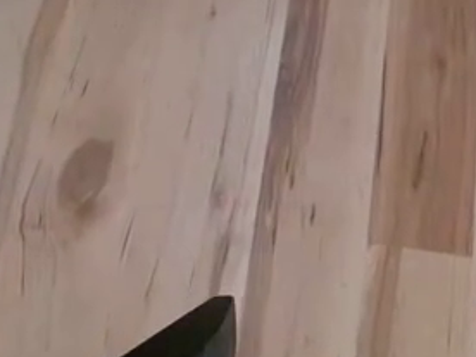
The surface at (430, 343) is 0.000 m above the table.
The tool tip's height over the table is 0.102 m.
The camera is 0.209 m above the table.
